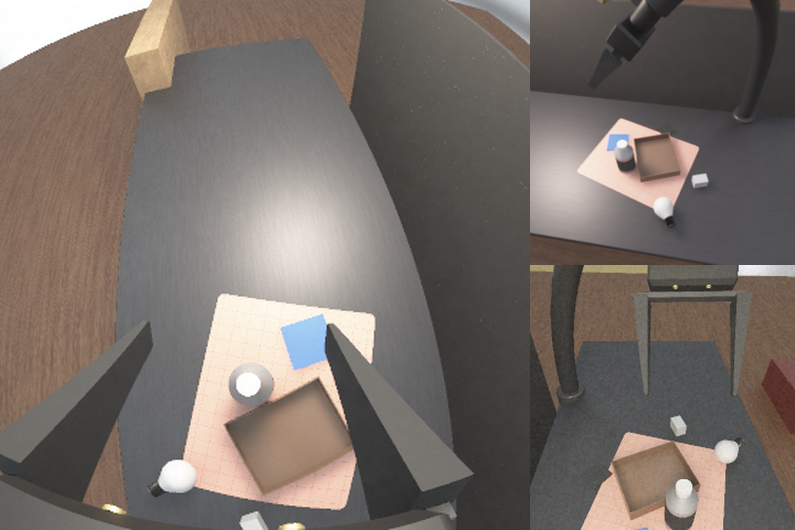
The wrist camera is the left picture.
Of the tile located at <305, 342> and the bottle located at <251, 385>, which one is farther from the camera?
the tile
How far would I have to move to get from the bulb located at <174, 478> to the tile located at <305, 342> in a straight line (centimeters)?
31.4 centimeters
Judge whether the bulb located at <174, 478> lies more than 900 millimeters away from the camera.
no
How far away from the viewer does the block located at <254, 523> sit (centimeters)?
36.1 centimeters
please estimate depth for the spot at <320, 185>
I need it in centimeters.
63.1 centimeters
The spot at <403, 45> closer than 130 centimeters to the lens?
yes
